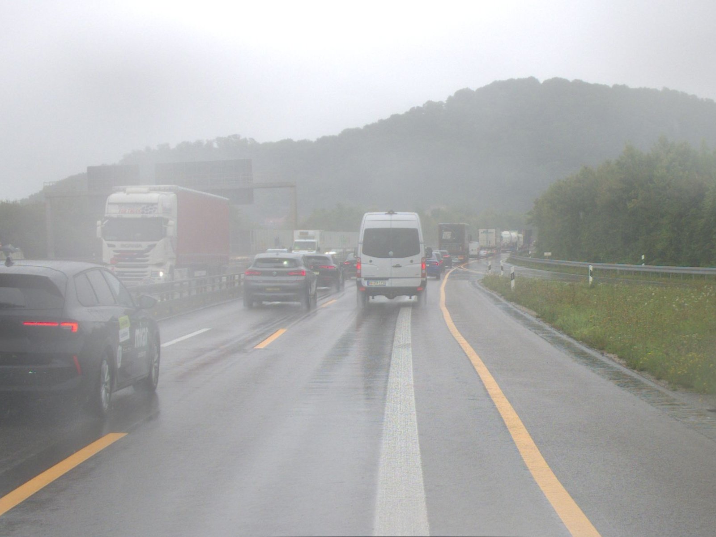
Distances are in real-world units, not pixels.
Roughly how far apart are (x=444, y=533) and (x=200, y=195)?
53334mm

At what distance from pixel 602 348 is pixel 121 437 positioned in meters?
14.7

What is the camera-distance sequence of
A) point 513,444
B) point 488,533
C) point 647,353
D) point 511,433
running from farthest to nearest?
point 647,353 > point 511,433 > point 513,444 > point 488,533

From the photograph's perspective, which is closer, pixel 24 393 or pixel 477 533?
pixel 477 533

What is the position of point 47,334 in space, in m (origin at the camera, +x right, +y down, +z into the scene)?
(-2.58, 0.55, 12.79)

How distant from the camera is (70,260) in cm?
1297

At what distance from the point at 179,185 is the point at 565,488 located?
51430 millimetres

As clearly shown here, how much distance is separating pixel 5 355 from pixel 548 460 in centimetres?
468

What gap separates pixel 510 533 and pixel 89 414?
5.40m

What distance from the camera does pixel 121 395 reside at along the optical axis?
12959 millimetres

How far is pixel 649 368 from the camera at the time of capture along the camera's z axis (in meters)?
21.1

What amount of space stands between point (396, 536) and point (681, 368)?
38.9ft

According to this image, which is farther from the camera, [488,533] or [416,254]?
[416,254]

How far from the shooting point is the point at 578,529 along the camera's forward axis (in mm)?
8658

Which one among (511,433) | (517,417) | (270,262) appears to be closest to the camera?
(511,433)

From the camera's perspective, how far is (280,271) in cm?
4067

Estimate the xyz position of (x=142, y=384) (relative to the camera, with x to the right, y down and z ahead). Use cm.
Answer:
(-182, 97, 1301)

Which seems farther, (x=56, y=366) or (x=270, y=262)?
(x=270, y=262)

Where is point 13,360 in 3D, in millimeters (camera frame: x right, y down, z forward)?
(-2875, 766, 12833)

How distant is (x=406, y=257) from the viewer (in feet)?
137

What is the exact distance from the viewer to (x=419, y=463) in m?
11.2

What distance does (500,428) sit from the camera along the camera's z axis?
13.5m

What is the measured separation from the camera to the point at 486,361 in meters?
21.7
